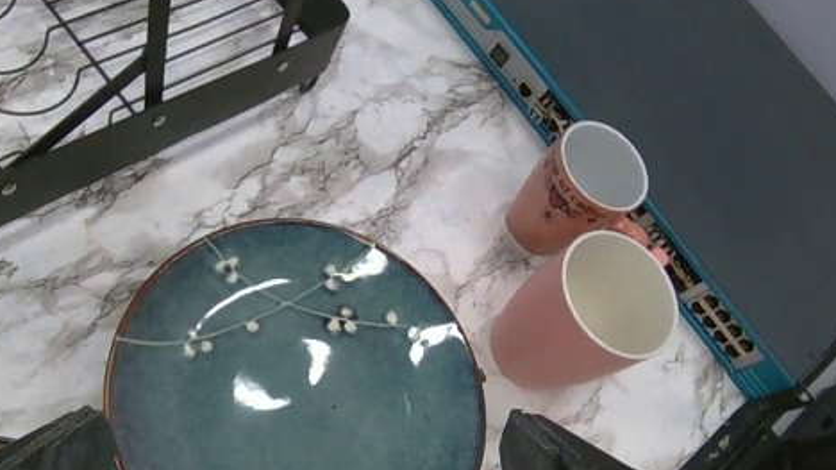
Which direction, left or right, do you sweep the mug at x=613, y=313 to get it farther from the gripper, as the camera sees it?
Right
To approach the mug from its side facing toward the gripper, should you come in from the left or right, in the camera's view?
Left
